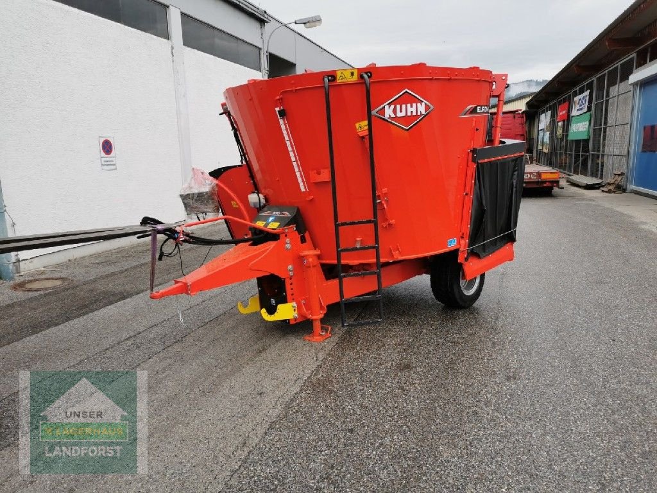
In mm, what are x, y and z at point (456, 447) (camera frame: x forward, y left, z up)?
(2812, -750, -1179)

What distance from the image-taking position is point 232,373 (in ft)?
12.6

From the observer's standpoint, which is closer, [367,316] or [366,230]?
[366,230]

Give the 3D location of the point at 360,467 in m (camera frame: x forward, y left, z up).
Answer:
(2.67, -0.18, -1.23)

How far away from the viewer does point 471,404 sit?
327 cm

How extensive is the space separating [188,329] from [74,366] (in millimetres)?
1107

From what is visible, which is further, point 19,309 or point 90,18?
point 90,18

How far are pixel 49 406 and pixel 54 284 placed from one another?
4.24 metres

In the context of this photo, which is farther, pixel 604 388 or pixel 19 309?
pixel 19 309

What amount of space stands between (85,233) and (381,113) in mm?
2398

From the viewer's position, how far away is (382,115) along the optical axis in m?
3.93

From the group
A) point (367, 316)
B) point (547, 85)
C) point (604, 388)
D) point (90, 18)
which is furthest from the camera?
point (547, 85)

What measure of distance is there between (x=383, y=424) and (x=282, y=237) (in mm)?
1814

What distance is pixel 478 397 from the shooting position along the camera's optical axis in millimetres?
3367

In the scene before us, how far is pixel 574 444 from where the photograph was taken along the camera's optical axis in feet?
9.21

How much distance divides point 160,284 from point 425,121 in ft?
14.9

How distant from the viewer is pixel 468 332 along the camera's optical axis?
4570 mm

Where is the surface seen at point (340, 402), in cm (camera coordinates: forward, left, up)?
(337, -8, -109)

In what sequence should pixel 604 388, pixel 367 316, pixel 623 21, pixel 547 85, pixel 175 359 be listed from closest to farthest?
pixel 604 388 → pixel 175 359 → pixel 367 316 → pixel 623 21 → pixel 547 85

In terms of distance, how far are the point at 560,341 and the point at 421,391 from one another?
5.30 feet

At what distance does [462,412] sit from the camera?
10.4 ft

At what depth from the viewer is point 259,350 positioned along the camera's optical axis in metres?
4.29

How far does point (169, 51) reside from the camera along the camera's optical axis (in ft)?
37.7
